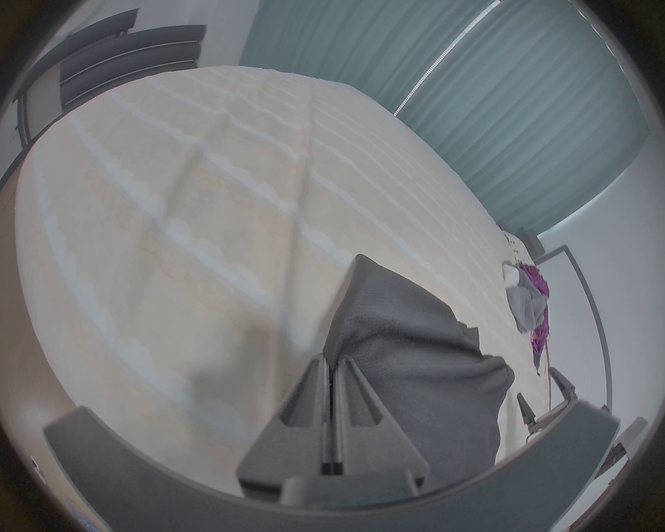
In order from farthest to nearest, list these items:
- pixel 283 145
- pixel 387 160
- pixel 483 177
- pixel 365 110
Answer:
pixel 483 177
pixel 365 110
pixel 387 160
pixel 283 145

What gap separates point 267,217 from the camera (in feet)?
0.451

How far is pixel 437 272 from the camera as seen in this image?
0.754 ft

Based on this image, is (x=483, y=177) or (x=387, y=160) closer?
(x=387, y=160)

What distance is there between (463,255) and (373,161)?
0.253m

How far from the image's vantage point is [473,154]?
1011mm

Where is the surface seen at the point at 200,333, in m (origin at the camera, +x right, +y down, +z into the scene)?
(-0.073, 0.037, 0.082)

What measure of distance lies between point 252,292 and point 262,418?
76 millimetres

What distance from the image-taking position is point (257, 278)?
0.114 meters

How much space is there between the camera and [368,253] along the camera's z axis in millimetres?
175

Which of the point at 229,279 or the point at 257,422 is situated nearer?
the point at 257,422

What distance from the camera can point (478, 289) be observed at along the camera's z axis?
0.949 ft

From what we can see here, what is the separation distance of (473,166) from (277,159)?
5.340ft

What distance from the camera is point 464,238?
0.366m

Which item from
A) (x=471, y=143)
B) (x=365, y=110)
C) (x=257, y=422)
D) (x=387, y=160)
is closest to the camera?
(x=257, y=422)

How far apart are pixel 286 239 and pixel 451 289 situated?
9.28 inches

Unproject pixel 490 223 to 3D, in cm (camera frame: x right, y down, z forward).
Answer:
(92.1, -24.7, 81.1)

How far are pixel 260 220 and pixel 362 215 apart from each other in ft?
0.373

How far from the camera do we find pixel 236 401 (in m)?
0.075

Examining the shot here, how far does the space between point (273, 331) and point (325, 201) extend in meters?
0.134

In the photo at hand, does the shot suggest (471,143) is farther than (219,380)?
Yes

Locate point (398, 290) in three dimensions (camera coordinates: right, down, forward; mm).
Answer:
(58, 21, 150)

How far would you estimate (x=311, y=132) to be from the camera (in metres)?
0.233
